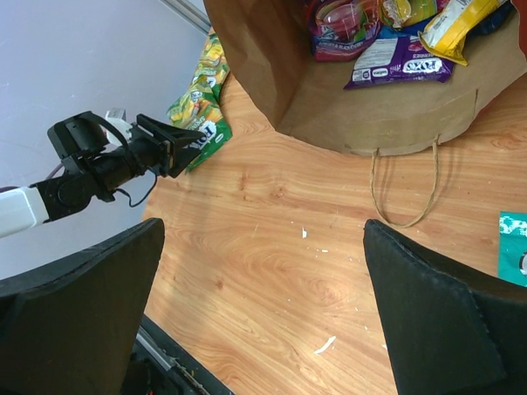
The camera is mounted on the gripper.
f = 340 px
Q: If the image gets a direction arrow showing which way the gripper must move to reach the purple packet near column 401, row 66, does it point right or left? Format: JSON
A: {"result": "right"}
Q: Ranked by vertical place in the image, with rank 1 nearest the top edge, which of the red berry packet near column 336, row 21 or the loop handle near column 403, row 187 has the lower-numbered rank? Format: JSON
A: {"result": "the red berry packet"}
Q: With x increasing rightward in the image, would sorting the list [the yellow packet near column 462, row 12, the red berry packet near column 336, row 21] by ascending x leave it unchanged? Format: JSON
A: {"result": "no"}
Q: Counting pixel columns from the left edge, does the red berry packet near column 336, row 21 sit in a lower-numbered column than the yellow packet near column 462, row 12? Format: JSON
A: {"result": "yes"}
